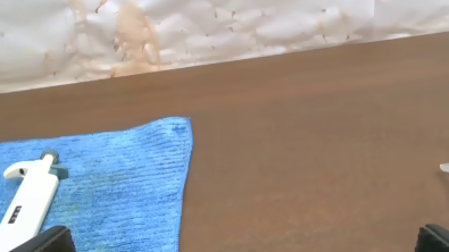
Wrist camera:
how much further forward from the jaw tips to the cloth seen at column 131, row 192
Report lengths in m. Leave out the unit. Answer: 0.212
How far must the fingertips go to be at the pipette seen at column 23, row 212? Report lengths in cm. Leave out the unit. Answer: 30.7
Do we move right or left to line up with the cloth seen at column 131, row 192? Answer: left
